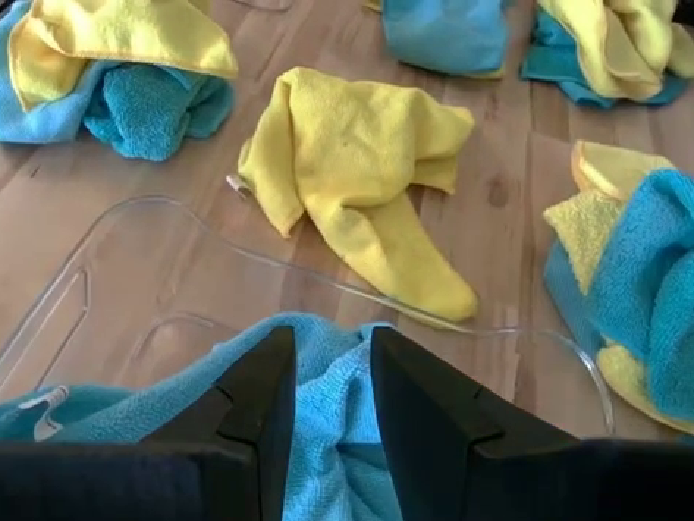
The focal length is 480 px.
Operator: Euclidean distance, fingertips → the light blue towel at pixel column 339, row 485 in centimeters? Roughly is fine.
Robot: The gap from the gripper tips to the light blue towel at pixel column 339, row 485 is around 15 cm.
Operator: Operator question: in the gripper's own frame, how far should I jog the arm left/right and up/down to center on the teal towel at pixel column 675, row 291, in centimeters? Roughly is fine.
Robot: The alignment correction needed for the teal towel at pixel column 675, row 291 in the gripper's frame is 23 cm to the right and 6 cm down.
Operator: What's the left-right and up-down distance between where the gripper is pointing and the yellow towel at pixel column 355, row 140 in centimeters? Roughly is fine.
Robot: To line the gripper up with the yellow towel at pixel column 355, row 140, it should move 4 cm to the right and 2 cm up.
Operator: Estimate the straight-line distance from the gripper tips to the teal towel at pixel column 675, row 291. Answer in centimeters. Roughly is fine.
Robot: Measured at the fingertips, my distance to the teal towel at pixel column 675, row 291 is 30 cm.
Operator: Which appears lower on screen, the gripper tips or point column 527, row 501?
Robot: In the frame, point column 527, row 501 appears lower than the gripper tips.
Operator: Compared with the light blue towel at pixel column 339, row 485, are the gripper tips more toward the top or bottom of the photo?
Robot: The gripper tips are closer to the top edge than the light blue towel at pixel column 339, row 485.
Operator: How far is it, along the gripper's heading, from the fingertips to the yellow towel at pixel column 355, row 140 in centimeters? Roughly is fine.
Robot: In the gripper's forward direction, the gap from the tips to the yellow towel at pixel column 355, row 140 measures 30 cm.
